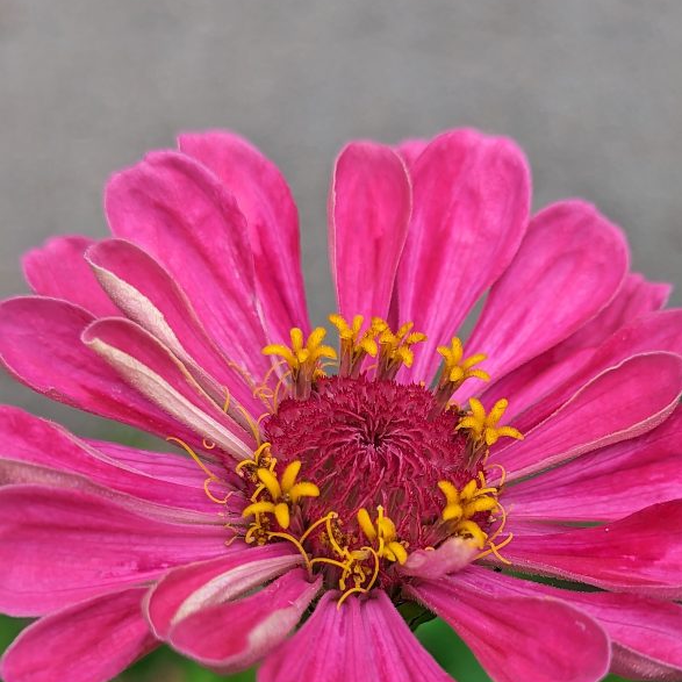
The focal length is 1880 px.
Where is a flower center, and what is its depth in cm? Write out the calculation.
Location: (370, 457)
Endpoints: (258, 439), (500, 482)
Apparent size = sqrt((500 - 258)^2 + (482 - 439)^2) = 246 px
Actual size: about 2.4 cm
Depth = focal length * actual size / apparent size = 1880 * 2.4 / 246 = 18.3 cm
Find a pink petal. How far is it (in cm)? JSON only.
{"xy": [659, 467], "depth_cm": 17.9}
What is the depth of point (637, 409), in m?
0.180
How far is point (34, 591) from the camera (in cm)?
16.1
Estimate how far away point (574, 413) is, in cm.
18.7
